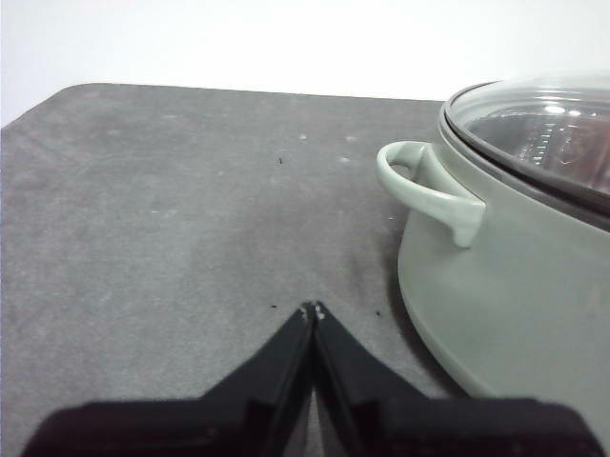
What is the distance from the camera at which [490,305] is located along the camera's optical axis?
0.20m

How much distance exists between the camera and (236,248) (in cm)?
35.5

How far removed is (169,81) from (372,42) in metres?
0.34

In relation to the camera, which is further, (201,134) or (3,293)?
(201,134)

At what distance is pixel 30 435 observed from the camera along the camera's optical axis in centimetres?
21.4

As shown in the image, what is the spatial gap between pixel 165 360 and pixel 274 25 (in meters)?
0.58

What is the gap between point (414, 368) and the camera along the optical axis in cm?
26.6

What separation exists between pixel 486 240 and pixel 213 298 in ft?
0.62

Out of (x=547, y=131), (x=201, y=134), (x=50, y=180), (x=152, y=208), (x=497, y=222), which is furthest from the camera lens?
(x=201, y=134)

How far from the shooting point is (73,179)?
1.419 ft

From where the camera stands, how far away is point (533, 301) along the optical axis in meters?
0.18

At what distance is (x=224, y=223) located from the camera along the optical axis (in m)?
0.39

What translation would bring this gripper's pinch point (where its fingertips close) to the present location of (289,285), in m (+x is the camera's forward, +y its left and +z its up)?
(0.189, 0.017, -0.015)

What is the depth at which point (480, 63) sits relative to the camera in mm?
732

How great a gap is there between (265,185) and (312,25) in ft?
1.19

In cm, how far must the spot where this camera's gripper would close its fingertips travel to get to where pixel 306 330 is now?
2.4

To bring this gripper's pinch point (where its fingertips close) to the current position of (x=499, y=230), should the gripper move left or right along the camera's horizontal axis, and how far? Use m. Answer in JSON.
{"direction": "right", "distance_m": 0.082}

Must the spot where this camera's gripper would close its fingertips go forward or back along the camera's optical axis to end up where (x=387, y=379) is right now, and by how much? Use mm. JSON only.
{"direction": "back", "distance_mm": 48}

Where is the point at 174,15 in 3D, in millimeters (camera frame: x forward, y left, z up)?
(664, 210, 327)

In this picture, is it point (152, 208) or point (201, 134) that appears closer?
point (152, 208)

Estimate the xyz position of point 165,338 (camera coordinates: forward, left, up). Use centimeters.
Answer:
(27.1, 9.2, -6.8)

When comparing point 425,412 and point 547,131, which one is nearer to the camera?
point 425,412

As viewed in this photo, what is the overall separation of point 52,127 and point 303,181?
13.04 inches

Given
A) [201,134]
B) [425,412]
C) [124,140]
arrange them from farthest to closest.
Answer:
[201,134], [124,140], [425,412]

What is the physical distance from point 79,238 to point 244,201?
5.68 inches

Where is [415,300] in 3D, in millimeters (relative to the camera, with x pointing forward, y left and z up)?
(253, -60, -42)

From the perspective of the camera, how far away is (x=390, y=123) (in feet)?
2.10
